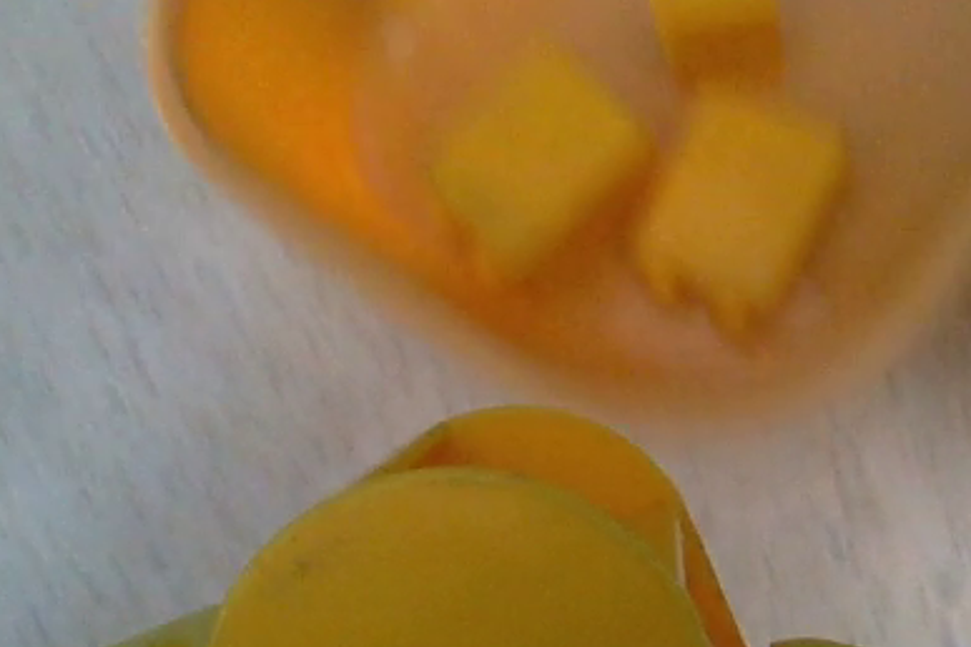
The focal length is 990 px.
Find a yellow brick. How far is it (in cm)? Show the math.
Location: (548, 151)
Edge pixels: (464, 232), (606, 90)
Size in the image = sqrt((606 - 464)^2 + (232 - 90)^2) = 201 px
Physical size: about 3.9 cm
Distance from the camera = focal length * physical size / size in the image = 990 * 3.9 / 201 = 19.2 cm
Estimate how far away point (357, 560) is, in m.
0.067
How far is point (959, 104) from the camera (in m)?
0.206
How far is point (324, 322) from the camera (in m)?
0.239
